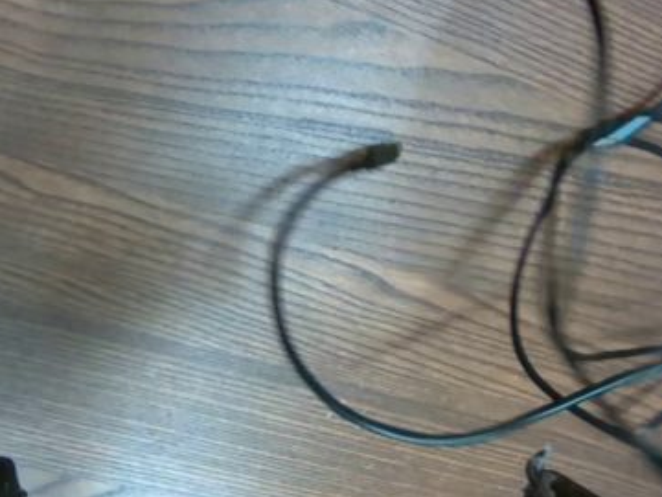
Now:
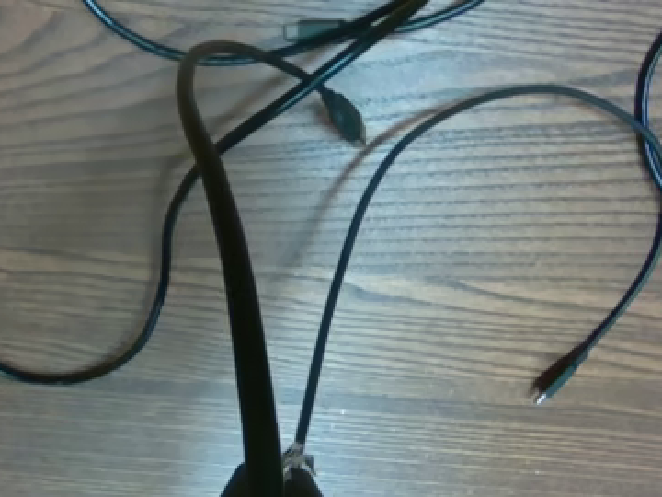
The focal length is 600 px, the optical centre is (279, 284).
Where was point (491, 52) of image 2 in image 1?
[544, 91]
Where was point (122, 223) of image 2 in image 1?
[172, 169]
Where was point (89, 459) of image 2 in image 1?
[71, 413]
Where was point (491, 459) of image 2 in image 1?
[463, 469]
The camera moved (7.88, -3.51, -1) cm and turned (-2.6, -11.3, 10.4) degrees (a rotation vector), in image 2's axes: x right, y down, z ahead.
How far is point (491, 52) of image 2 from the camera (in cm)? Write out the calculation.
Match in image 1: (544, 91)
Lens distortion: small
Without the rotation = (544, 91) rotated by (2.6, 11.3, -10.4) degrees = (658, -26)
Parallax in x = 658 − 491 = 167 px
Pixels from centre = 658 − 279 = 379 px
Depth = (focal length × move right − pixels from centre × move ahead) / parallax = (600 × 7.88 − 379 × (-1)) / 167 = (4728 − (-379)) / 167 = 5107 / 167 = 30.6 cm
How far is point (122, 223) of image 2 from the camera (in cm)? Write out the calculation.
Match in image 1: (172, 169)
Lens distortion: small
Without the rotation = (172, 169) rotated by (2.6, 11.3, -10.4) degrees = (269, 153)
Parallax in x = 269 − 122 = 147 px
Pixels from centre = 269 − 279 = -10 px
Depth = (focal length × move right − pixels from centre × move ahead) / parallax = (600 × 7.88 − (-10) × (-1)) / 147 = (4728 − 10) / 147 = 4718 / 147 = 32.1 cm
